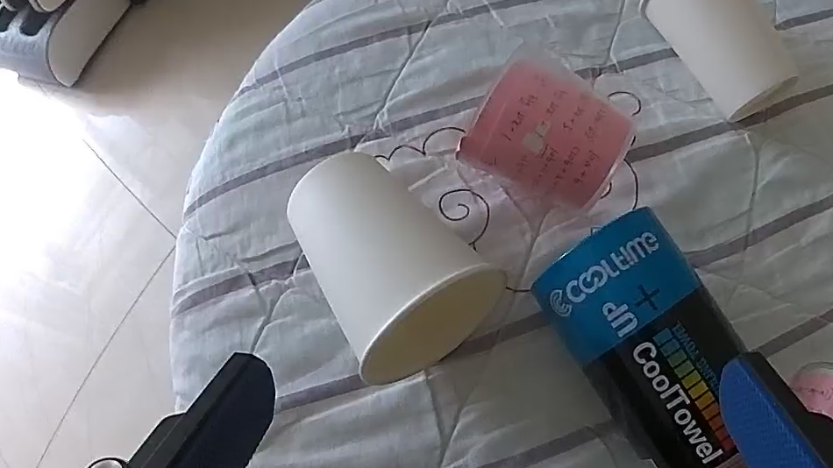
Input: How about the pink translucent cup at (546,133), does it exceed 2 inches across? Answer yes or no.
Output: yes
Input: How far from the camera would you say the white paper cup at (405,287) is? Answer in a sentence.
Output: It's roughly 7 inches from the lens.
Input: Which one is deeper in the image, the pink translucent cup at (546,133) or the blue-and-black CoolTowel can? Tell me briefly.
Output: Probably the pink translucent cup.
